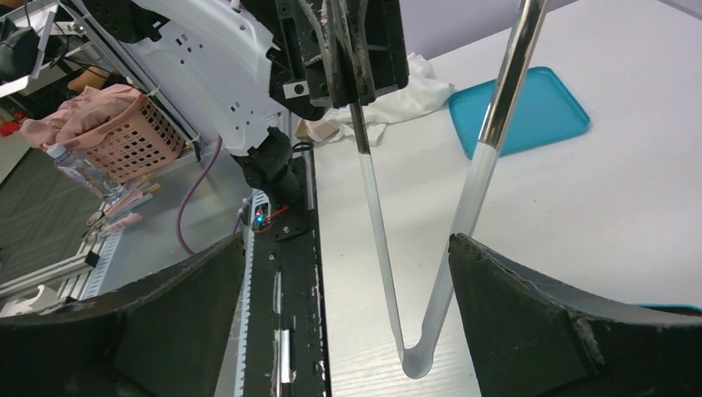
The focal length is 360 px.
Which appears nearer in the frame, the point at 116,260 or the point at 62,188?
the point at 116,260

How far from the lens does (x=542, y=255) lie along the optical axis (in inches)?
17.17

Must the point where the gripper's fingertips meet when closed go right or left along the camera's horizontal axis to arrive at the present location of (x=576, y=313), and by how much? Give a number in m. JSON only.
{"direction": "right", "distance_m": 0.045}

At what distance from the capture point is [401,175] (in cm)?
60.6

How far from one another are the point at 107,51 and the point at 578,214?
0.882 metres

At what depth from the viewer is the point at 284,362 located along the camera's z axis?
18.27 inches

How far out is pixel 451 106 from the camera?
66.6 cm

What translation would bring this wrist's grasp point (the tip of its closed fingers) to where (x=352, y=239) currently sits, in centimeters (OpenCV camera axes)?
(0.6, 4.5, 40.8)

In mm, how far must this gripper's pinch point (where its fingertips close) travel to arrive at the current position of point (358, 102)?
61

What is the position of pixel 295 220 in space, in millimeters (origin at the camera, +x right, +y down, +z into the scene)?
(-93, 35, 613)

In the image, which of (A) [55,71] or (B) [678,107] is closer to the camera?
(B) [678,107]

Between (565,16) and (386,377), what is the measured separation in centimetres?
77.0

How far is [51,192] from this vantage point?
312.5 cm

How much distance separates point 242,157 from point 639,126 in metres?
0.578

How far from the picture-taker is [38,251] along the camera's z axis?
2.545 metres

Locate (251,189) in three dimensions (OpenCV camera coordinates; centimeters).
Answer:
(-20.0, -2.0, 72.9)

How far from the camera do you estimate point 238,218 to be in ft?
2.215

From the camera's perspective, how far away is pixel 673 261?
1.250 ft

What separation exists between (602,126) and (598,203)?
0.147 meters

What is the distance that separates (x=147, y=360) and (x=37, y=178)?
4.548m

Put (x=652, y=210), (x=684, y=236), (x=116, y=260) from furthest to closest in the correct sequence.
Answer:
(x=116, y=260) > (x=652, y=210) > (x=684, y=236)

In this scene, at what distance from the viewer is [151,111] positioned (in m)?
0.844

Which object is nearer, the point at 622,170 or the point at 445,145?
the point at 622,170

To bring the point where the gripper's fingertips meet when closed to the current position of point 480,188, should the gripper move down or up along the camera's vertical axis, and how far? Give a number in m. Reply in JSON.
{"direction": "up", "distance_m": 0.022}

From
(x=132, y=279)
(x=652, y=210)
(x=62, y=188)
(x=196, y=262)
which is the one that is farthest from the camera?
(x=62, y=188)

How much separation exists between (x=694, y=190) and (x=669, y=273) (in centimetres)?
12.1

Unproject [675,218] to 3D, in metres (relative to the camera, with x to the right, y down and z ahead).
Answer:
(0.374, 0.022, 0.407)
